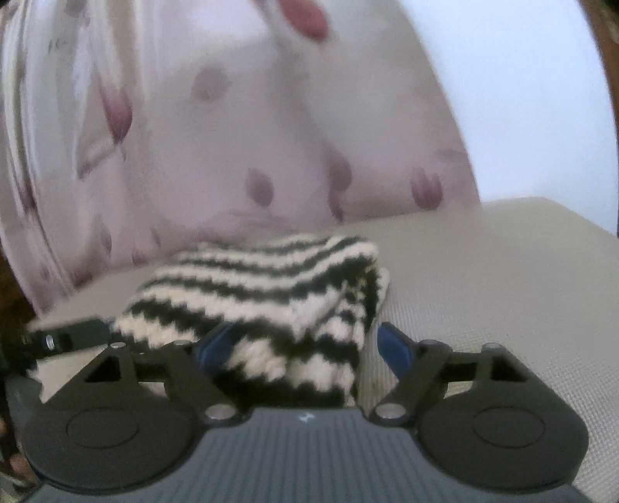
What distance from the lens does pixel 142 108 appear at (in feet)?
1.49

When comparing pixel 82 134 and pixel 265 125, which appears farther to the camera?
pixel 82 134

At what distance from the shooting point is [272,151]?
19.03 inches

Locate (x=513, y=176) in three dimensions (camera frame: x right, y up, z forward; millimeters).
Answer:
(389, 144, 409)

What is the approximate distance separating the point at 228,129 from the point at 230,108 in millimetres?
42

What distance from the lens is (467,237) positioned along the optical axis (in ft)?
1.05

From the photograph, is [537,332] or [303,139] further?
[303,139]

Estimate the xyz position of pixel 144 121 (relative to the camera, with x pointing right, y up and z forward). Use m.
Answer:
(-0.318, 0.267, 0.464)

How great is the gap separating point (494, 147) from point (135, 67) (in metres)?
0.72

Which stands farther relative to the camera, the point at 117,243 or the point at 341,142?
the point at 117,243

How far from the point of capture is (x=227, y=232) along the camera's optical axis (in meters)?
0.56

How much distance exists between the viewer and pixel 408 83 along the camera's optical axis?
14.83 inches

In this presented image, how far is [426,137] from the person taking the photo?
410 mm

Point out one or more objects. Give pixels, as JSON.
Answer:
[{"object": "garment", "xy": [262, 298]}]

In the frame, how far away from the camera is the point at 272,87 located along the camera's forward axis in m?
0.43

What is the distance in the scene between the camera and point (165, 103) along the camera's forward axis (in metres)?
0.46

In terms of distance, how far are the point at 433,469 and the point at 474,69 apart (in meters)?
0.55

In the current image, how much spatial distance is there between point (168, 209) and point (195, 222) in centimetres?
6.9
